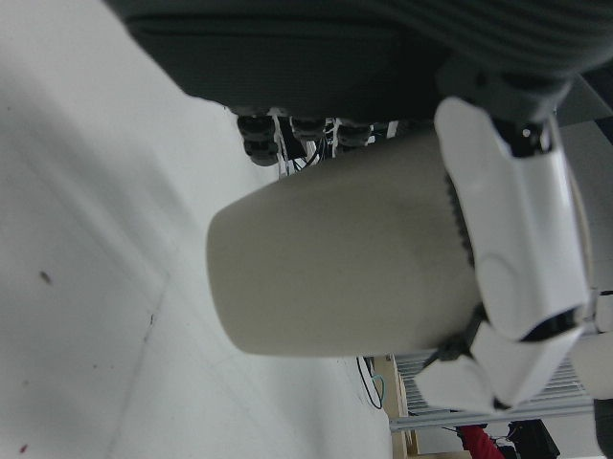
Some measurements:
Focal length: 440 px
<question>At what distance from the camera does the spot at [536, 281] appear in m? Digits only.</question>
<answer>0.075</answer>
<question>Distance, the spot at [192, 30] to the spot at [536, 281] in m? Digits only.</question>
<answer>0.072</answer>
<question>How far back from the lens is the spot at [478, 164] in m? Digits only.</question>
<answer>0.076</answer>
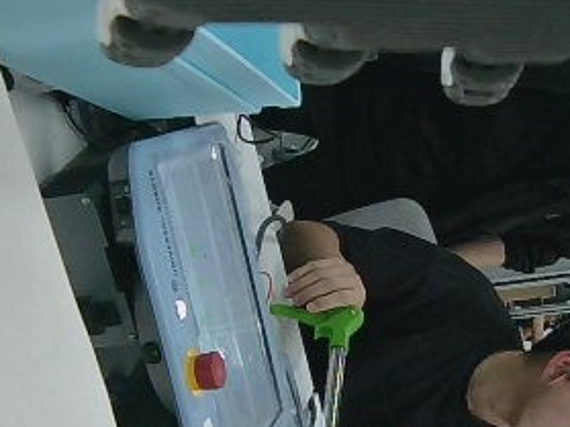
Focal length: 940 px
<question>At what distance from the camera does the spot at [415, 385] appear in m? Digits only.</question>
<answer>1.612</answer>
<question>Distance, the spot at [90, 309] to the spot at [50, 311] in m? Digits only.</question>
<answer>0.147</answer>
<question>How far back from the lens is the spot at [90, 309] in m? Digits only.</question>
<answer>0.717</answer>
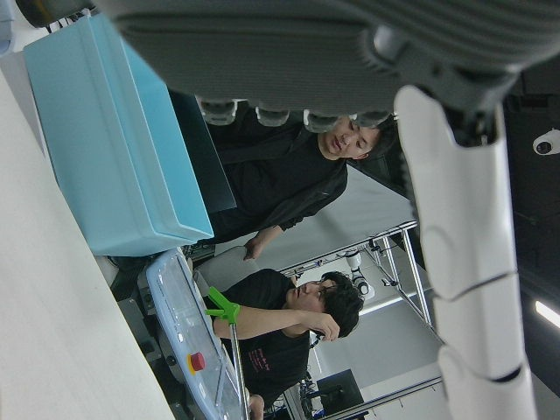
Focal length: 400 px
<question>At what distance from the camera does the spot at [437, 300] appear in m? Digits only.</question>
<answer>0.096</answer>
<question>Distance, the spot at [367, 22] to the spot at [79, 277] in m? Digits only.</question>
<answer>0.481</answer>
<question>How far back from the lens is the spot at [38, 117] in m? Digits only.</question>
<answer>0.534</answer>
